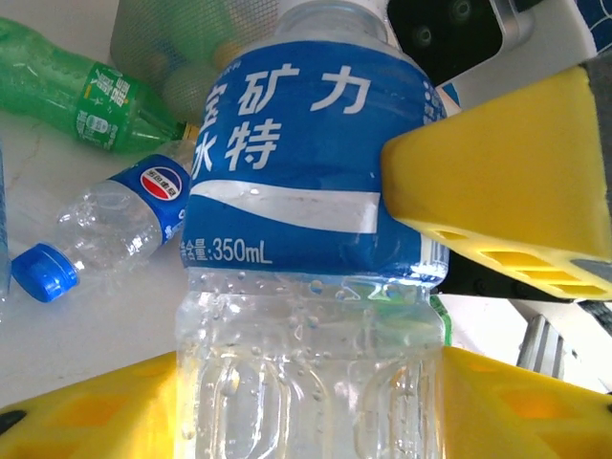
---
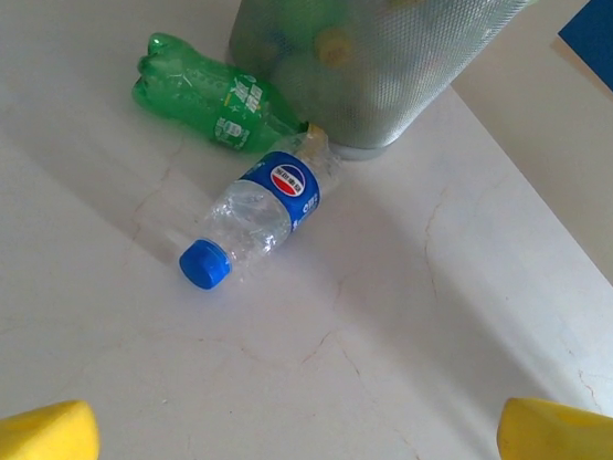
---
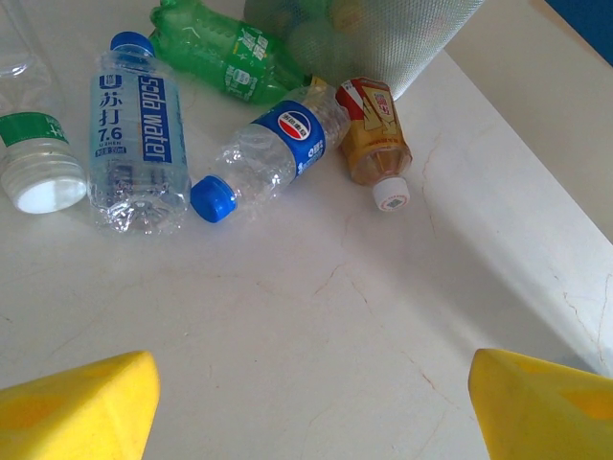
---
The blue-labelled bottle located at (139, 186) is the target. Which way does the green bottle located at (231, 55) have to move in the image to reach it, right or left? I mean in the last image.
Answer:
left
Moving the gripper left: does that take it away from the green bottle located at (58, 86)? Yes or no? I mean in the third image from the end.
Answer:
no
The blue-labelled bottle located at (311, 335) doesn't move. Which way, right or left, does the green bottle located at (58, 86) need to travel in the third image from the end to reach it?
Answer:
right
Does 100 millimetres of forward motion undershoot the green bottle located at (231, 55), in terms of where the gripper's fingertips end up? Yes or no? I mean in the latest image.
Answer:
yes
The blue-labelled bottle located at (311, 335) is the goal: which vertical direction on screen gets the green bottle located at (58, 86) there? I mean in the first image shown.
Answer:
down
